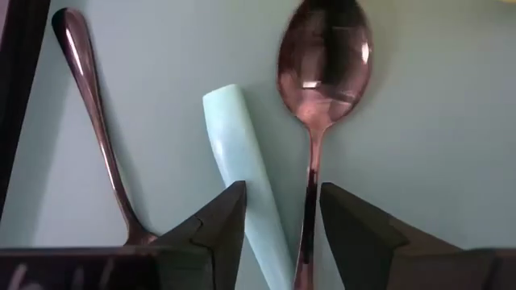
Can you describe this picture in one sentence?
A dark gripper reaches over a pale grey-green surface holding copper-coloured cutlery and a long, pale teal object.
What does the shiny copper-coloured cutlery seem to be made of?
Polished metal
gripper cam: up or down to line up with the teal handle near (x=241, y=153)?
up
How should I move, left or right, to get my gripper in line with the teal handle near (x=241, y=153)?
left
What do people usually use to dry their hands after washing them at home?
A hand towel
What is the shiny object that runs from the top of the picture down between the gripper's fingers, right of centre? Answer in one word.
Spoon
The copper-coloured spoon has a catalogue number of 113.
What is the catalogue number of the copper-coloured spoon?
The copper-coloured spoon's catalogue number is 113.
